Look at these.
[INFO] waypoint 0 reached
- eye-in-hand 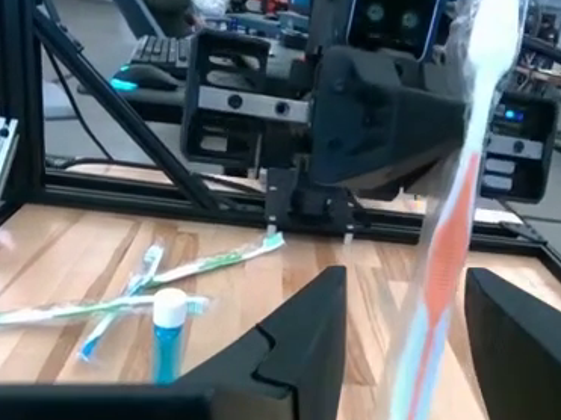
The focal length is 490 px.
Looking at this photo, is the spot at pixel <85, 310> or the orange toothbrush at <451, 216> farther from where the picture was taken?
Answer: the spot at pixel <85, 310>
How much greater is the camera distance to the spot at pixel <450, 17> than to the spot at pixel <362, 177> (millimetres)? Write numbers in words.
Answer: forty-two millimetres
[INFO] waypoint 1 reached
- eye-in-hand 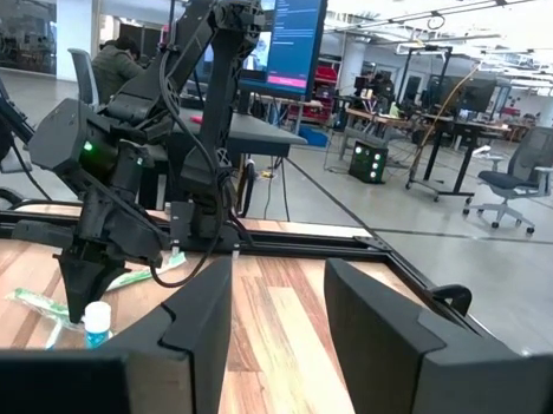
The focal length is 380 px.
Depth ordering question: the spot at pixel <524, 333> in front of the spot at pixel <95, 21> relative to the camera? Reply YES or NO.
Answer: YES
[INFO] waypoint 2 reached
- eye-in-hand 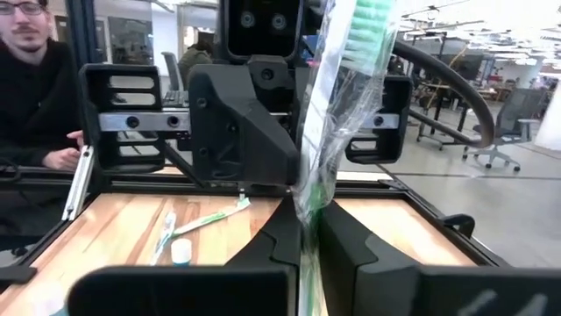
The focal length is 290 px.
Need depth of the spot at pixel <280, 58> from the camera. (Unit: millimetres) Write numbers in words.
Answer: one hundred seventy-six millimetres
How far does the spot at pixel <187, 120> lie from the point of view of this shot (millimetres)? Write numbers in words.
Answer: one hundred fifty-five millimetres
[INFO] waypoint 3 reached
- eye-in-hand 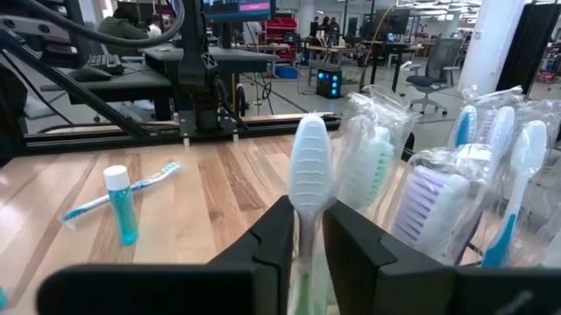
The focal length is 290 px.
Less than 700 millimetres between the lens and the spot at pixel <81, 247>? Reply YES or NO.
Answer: YES
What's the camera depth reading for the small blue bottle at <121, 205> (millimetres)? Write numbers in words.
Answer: three hundred sixteen millimetres
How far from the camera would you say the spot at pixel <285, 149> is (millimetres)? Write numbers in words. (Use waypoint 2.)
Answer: one hundred one millimetres
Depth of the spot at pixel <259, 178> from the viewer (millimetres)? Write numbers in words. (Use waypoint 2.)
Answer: one hundred sixteen millimetres
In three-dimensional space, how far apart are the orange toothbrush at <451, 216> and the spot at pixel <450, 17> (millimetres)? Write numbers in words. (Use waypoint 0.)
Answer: one hundred forty-three millimetres
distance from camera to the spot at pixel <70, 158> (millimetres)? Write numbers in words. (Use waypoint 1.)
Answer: three hundred fifty millimetres
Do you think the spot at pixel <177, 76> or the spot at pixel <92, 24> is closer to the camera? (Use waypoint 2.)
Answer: the spot at pixel <92, 24>
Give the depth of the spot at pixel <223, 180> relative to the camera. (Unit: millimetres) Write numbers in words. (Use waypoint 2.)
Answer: one hundred forty-seven millimetres
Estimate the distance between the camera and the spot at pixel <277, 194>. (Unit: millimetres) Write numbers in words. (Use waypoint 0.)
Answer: seven hundred thirty-seven millimetres
